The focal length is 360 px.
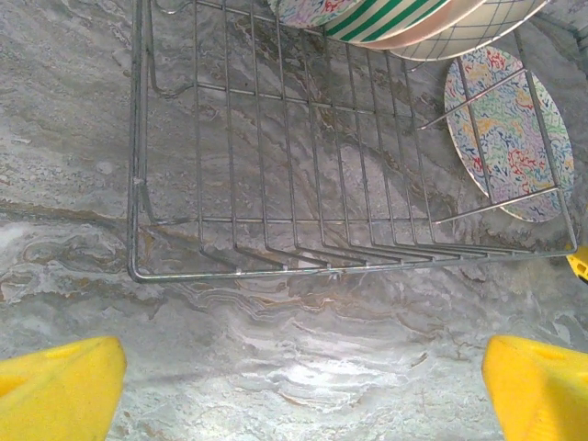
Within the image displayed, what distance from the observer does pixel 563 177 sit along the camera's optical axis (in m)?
0.51

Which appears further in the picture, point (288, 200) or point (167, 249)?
point (288, 200)

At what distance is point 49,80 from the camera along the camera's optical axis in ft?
0.86

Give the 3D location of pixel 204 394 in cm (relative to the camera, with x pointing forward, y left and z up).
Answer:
(26.0, 6.8, -12.6)

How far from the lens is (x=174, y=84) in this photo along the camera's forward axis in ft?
1.00

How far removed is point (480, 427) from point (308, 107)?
36.4cm

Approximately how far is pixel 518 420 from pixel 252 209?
0.827ft

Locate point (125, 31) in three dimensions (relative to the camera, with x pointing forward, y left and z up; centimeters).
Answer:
(29.7, 14.4, 15.8)

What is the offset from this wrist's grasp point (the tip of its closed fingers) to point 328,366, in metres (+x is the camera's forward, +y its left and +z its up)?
(0.213, -0.024, -0.088)

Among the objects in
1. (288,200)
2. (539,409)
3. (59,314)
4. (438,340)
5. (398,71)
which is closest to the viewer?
(539,409)

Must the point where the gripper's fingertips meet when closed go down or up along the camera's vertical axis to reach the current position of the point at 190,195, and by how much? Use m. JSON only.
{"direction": "up", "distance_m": 0.056}

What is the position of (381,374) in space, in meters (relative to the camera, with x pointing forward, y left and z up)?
(0.326, -0.076, -0.139)

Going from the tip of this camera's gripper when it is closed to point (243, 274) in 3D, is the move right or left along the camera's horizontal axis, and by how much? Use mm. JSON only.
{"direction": "left", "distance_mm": 29}

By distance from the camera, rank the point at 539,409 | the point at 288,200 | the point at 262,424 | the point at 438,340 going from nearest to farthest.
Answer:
the point at 539,409 → the point at 262,424 → the point at 288,200 → the point at 438,340

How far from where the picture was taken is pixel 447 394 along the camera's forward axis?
1.152 feet

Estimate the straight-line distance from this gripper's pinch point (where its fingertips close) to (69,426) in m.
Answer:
0.05

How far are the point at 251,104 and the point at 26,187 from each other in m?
0.19

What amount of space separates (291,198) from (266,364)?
14.0cm

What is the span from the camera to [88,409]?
0.08 m

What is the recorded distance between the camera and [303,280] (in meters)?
0.31

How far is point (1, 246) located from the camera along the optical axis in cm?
22.9

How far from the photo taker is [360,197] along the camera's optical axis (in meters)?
0.36

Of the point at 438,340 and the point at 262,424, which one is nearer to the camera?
the point at 262,424

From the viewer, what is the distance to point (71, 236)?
0.25 meters

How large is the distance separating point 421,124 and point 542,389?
39.5cm

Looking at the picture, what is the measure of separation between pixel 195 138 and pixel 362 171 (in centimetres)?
16.6

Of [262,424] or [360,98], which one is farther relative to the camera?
[360,98]
